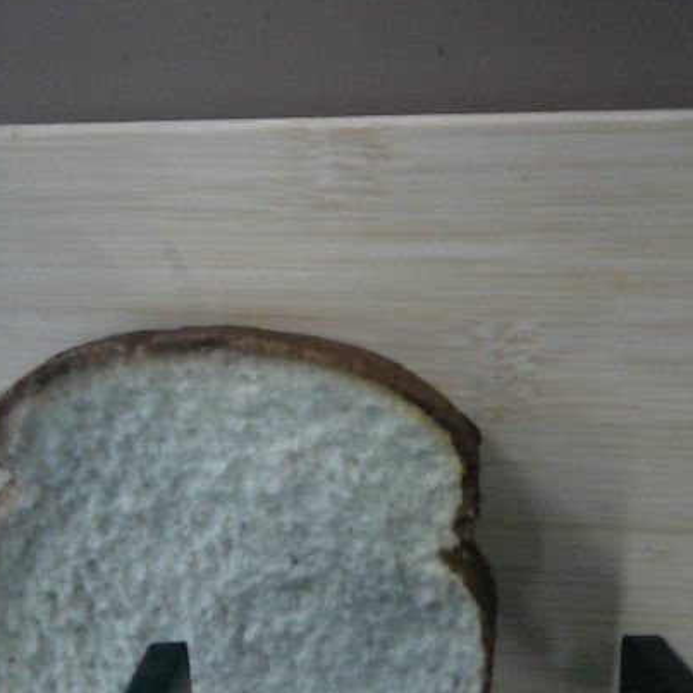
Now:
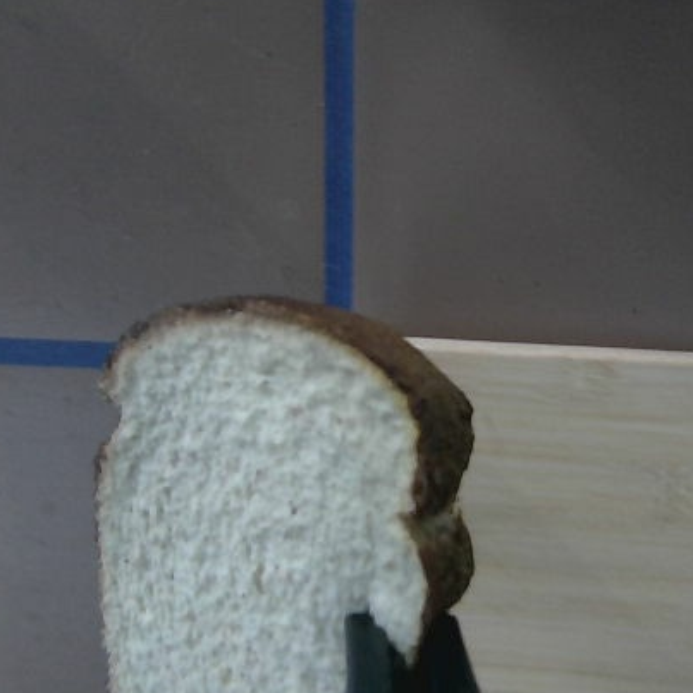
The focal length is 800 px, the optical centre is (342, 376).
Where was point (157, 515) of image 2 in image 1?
moved
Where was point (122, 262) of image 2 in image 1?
out of view
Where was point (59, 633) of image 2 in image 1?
out of view
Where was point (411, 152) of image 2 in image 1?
out of view
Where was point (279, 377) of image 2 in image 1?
moved
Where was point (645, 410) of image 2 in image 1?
[446, 216]
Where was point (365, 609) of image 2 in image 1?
moved
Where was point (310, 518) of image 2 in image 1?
moved
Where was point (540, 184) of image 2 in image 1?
out of view
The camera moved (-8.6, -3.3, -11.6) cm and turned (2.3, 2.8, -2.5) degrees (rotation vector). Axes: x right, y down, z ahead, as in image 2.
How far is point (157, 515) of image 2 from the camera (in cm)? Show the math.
In image 1: it moved, so can't triangulate
Depth ≈ 17.9 cm
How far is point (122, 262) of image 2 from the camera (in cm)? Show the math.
In image 1: out of view, so can't triangulate
Depth ≈ 28.6 cm
